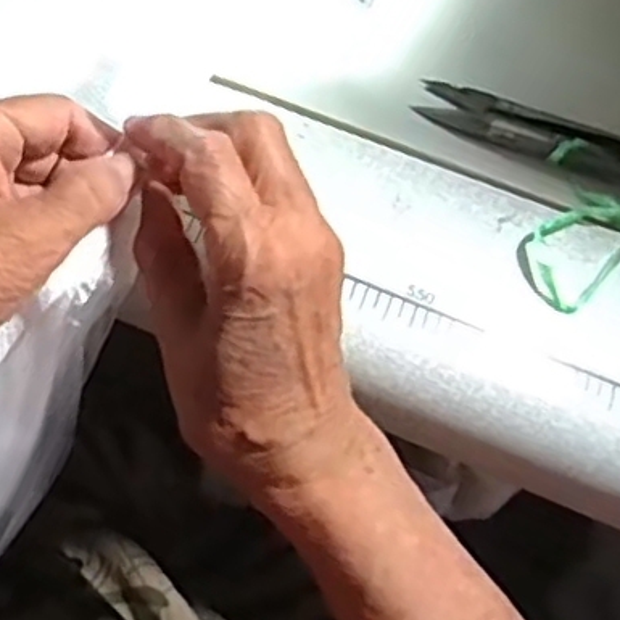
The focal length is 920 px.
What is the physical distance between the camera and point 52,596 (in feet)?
1.656

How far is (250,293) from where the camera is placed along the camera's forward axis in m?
0.282

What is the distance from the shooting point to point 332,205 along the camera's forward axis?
38.2cm

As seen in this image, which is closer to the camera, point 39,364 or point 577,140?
point 39,364

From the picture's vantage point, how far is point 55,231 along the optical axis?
0.269 meters

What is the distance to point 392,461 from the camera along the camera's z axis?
32.5cm

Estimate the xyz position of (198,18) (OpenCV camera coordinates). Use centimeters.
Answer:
(-4.8, -12.5, 38.7)

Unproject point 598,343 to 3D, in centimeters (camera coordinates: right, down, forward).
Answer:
(10.9, 1.2, 37.8)

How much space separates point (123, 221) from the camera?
0.318m

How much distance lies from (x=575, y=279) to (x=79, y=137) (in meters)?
0.204

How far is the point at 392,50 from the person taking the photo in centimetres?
41.7

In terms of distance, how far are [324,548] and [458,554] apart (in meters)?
0.046

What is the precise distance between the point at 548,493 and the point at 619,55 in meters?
0.199

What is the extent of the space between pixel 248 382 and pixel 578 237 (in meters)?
0.171

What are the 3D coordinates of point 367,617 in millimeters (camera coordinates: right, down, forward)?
(17, 96, 305)

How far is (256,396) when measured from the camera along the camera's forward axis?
0.972ft

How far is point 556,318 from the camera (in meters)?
0.380

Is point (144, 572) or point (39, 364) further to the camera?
point (144, 572)

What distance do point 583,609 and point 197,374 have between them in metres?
0.705

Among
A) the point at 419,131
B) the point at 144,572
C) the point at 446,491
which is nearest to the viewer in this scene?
the point at 419,131

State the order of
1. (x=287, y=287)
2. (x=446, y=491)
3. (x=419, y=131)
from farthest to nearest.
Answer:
(x=446, y=491), (x=419, y=131), (x=287, y=287)

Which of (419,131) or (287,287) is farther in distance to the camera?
(419,131)
